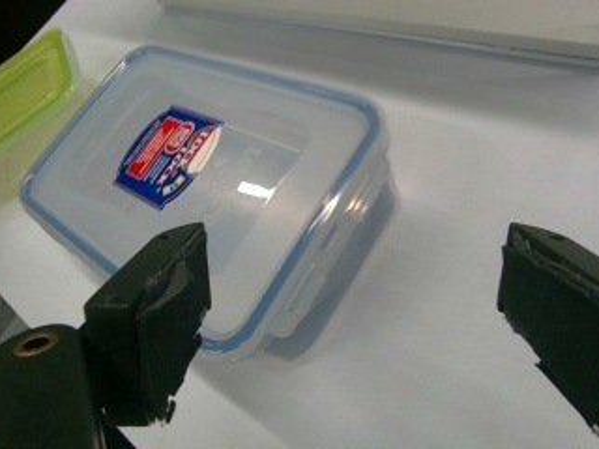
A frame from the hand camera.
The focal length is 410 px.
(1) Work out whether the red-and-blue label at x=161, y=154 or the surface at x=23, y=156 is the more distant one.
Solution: The surface at x=23, y=156 is further away.
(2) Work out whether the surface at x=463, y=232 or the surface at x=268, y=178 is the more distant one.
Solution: The surface at x=463, y=232 is further away.
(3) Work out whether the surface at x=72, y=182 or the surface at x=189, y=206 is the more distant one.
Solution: The surface at x=72, y=182 is further away.
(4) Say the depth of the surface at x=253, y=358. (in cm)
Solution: It's roughly 21.5 cm from the lens.
